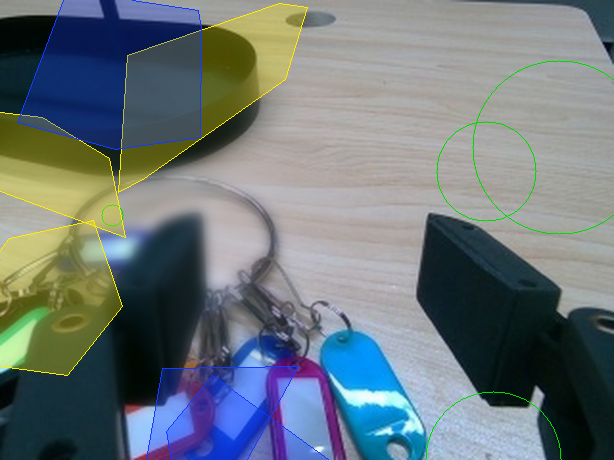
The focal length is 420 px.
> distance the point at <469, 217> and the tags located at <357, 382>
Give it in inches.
4.2 in.
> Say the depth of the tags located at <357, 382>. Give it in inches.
5.3 in.
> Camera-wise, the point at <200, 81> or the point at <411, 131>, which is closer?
The point at <411, 131>.
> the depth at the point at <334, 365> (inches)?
5.5 in.
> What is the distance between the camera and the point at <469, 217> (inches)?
8.0 in.
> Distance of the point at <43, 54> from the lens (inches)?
14.0 in.
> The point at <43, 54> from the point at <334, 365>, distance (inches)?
15.2 in.
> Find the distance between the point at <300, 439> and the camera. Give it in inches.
4.8 in.
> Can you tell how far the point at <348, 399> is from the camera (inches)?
5.2 in.
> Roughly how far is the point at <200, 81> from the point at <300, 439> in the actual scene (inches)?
10.5 in.
